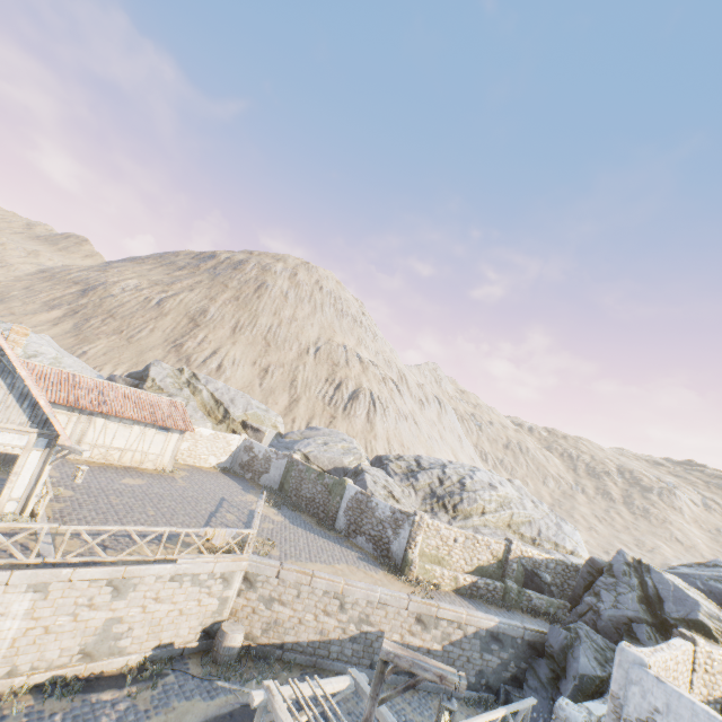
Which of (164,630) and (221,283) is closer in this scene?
(164,630)

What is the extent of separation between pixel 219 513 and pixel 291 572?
6.44 m

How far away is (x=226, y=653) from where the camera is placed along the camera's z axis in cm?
1352

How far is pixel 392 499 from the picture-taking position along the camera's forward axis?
2559 cm

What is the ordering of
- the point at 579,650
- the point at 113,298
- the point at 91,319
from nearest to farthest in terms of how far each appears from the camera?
the point at 579,650 → the point at 91,319 → the point at 113,298

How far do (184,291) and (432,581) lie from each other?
235 ft

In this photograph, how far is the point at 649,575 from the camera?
57.9 feet

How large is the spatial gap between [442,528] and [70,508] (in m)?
17.8

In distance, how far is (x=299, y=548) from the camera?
1827 cm

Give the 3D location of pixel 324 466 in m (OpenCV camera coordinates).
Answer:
(-3.02, 8.67, 29.69)

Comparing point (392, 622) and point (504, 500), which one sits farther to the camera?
point (504, 500)

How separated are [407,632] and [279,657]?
5.58m

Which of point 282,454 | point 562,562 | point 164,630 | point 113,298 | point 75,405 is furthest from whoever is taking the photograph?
point 113,298

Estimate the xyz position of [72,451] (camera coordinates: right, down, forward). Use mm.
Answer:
(-10224, 3221, 12805)

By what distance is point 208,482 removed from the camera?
25.2m

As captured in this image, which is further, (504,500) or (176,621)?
(504,500)

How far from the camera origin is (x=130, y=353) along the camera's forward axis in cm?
5369

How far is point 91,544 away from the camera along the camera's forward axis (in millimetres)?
11320

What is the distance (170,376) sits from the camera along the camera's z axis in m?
35.6

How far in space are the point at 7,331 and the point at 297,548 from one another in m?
31.7

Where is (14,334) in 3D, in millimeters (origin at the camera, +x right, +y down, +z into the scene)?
(-12995, -993, 13523)

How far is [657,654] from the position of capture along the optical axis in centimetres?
1057

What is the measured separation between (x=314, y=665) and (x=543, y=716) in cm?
966
